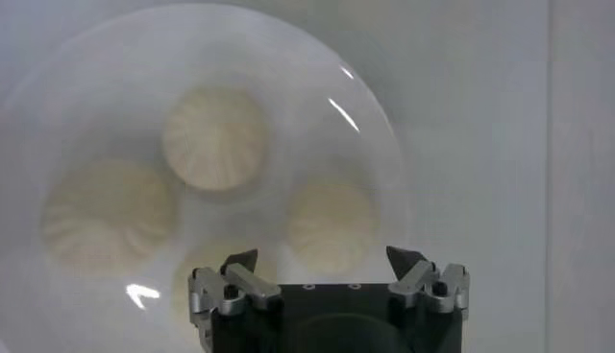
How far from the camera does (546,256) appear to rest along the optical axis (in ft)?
1.203

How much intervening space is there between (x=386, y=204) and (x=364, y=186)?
26 mm

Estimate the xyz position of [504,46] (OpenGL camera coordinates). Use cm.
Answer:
(22.1, 15.4, -35.5)

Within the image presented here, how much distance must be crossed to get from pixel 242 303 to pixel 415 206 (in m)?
0.219

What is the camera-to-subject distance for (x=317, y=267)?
27.8 cm

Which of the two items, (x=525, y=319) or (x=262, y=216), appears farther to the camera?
(x=525, y=319)

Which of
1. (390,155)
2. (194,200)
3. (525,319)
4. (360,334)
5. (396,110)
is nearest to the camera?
(360,334)

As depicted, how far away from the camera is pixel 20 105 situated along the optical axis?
0.657ft

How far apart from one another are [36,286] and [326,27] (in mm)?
303

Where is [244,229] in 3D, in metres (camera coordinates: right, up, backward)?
(-0.054, -0.039, -0.263)

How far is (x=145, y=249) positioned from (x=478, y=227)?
1.054 feet

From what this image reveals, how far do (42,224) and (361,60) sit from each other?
288mm

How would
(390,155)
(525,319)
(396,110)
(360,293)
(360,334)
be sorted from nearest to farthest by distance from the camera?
(360,334)
(360,293)
(390,155)
(396,110)
(525,319)

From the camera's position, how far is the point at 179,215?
247 millimetres

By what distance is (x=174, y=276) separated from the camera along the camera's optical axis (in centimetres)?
24.5

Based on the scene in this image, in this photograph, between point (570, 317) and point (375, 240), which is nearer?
point (375, 240)

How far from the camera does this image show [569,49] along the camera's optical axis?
0.384 metres

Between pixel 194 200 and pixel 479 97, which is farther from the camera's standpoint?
pixel 479 97

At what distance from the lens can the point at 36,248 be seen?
0.695 feet

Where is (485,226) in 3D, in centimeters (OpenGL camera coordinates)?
(19.1, -4.8, -34.2)

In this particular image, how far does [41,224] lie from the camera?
214 millimetres

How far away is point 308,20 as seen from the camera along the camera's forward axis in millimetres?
288

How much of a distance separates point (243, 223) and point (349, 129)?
0.122 meters
